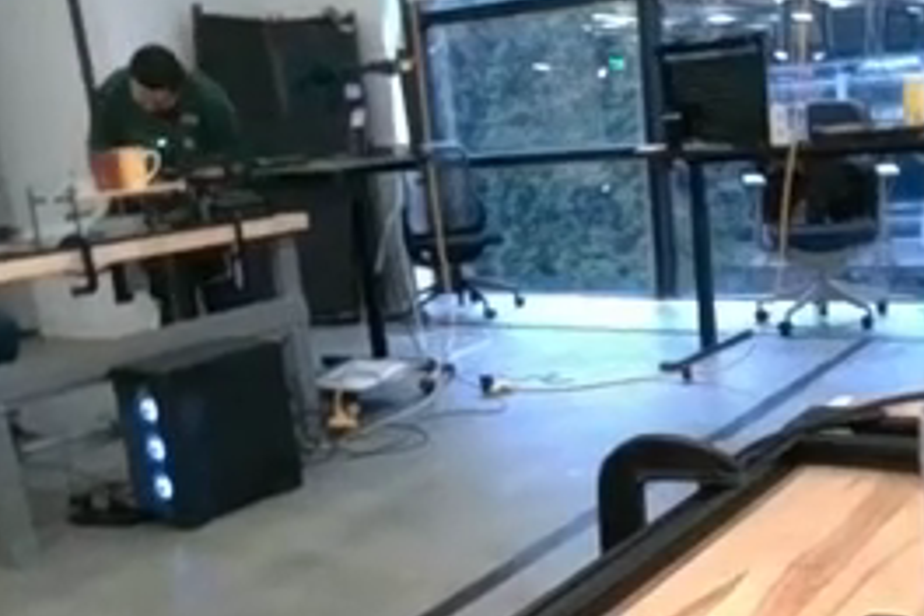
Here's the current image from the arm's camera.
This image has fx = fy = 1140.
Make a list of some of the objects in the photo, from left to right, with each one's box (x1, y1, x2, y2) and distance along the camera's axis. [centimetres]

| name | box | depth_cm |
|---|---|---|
| orange mug | [91, 147, 161, 192] | 337.2 |
| black computer tower | [112, 343, 301, 528] | 343.0 |
| black standing desk | [248, 147, 427, 360] | 488.0 |
| black office chair | [402, 147, 525, 318] | 560.2 |
| black monitor | [658, 35, 770, 150] | 428.9 |
| black office chair | [756, 102, 892, 336] | 451.6 |

